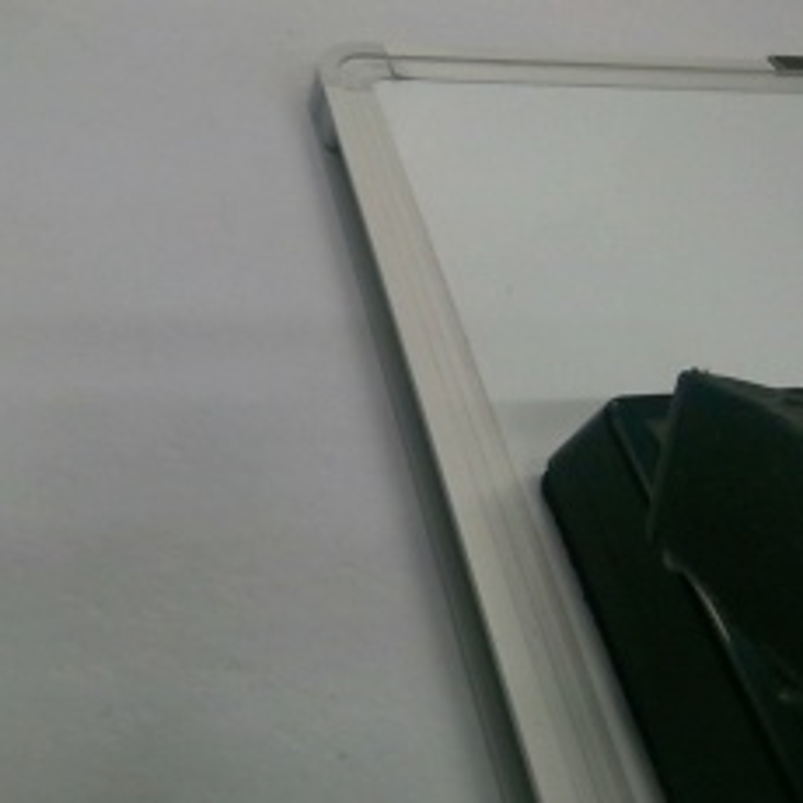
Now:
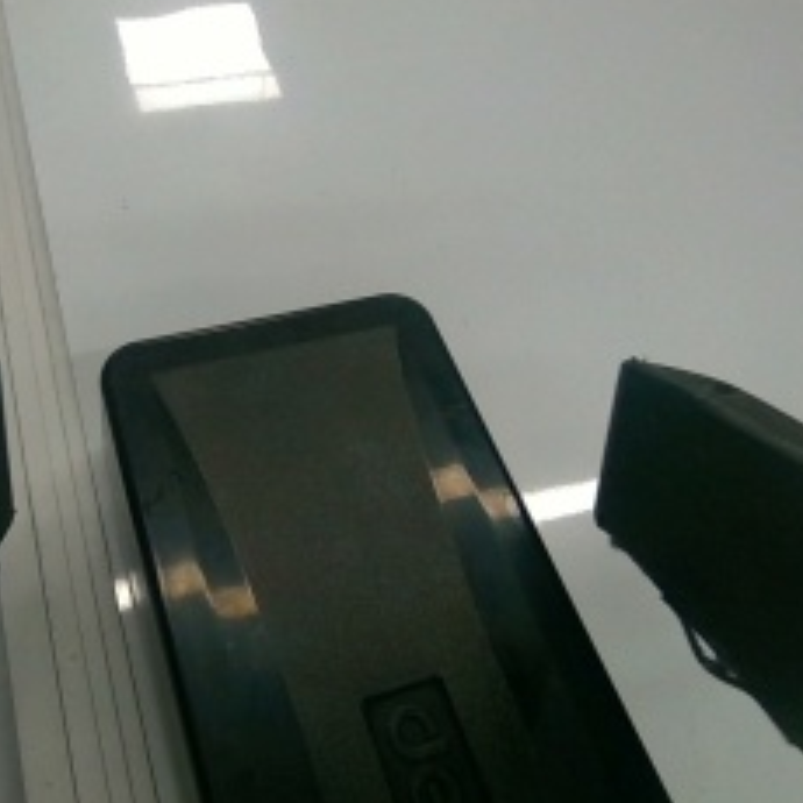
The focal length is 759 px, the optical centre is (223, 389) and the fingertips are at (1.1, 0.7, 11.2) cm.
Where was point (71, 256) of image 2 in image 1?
[477, 325]
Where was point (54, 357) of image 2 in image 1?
[479, 402]
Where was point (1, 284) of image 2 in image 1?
[431, 341]
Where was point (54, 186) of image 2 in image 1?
[452, 268]
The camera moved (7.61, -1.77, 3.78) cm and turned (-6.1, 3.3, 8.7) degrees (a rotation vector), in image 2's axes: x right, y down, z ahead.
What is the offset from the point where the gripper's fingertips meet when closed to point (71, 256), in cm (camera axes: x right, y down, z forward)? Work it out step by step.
Match in image 1: (477, 325)
Lens distortion: small
With the camera's turn undone = (477, 325) rotated by (6.1, -3.3, -8.7) degrees = (415, 210)
Disparity in x = 415 − 71 = 344 px
Pixels from centre = 415 − 223 = 192 px
Depth = (focal length × move right − pixels from centre × move ahead) / disparity = (759 × 7.61 − 192 × 3.78) / 344 = (5775.99 − 725.76) / 344 = 5050.23 / 344 = 14.7 cm
Right of the camera = (x − centre x) × depth / focal length = (71 − 223) × 14.7 / 759 = -2.9 cm
Down from the camera = (y − centre y) × depth / focal length = (256 − 389) × 14.7 / 759 = -2.6 cm
From the fingertips = (right, down, depth) − fingertips = (-2.9, -2.6, 14.7) − (1.1, 0.7, 11.2) = (-4.0, -3.3, 3.5) cm
If I closed now, would that point be between the fingertips? no
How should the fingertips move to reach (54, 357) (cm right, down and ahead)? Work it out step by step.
Match in image 1: (479, 402)
Lens distortion: small
With the camera's turn undone = (479, 402) rotated by (6.1, -3.3, -8.7) degrees = (426, 287)
Disparity in x = 426 − 54 = 372 px
Pixels from centre = 426 − 223 = 203 px
Depth = (focal length × move right − pixels from centre × move ahead) / disparity = (759 × 7.61 − 203 × 3.78) / 372 = (5775.99 − 767.34) / 372 = 5008.65 / 372 = 13.5 cm
Right of the camera = (x − centre x) × depth / focal length = (54 − 223) × 13.5 / 759 = -3.0 cm
Down from the camera = (y − centre y) × depth / focal length = (357 − 389) × 13.5 / 759 = -0.6 cm
From the fingertips = (right, down, depth) − fingertips = (-3.0, -0.6, 13.5) − (1.1, 0.7, 11.2) = (-4.1, -1.3, 2.3) cm
If I closed now, would that point be between the fingertips? no
